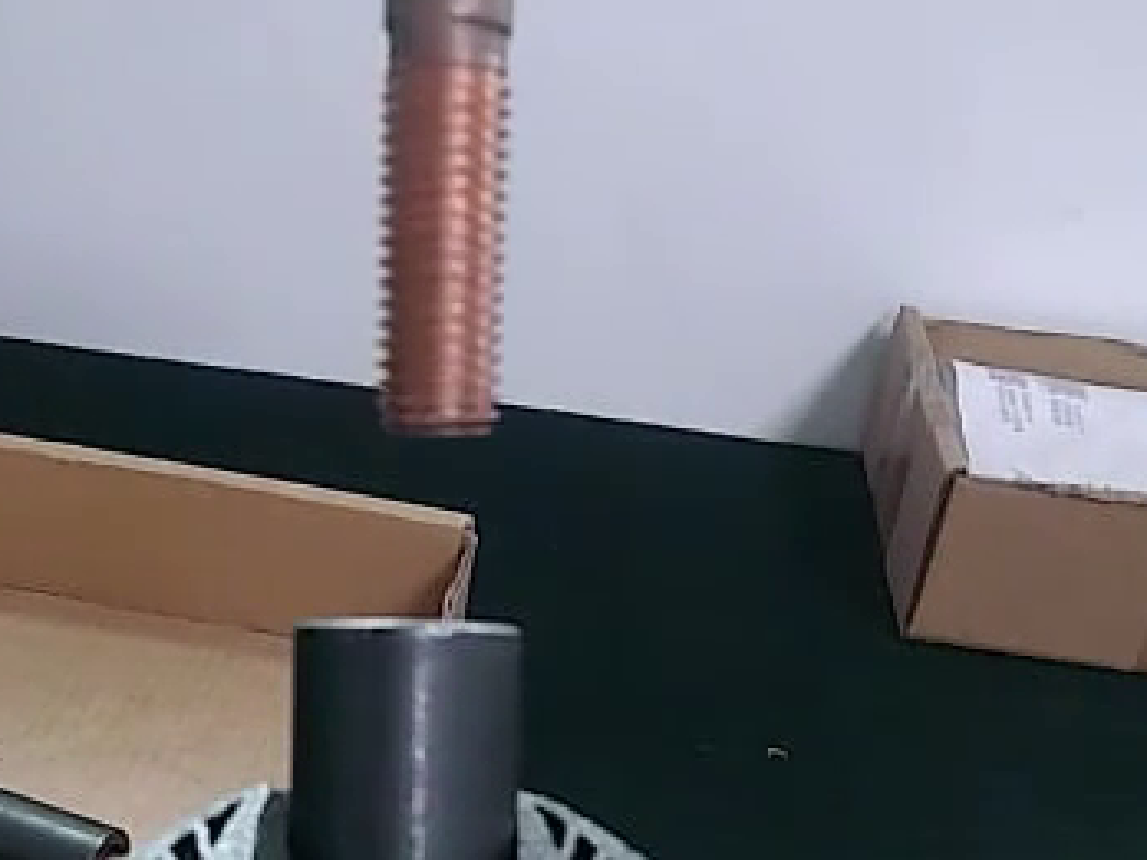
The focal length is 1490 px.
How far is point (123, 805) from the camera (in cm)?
33.2
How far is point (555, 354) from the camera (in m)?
0.498
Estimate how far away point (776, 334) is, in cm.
48.8
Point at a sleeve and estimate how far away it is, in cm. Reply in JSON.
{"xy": [407, 700], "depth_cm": 12.0}
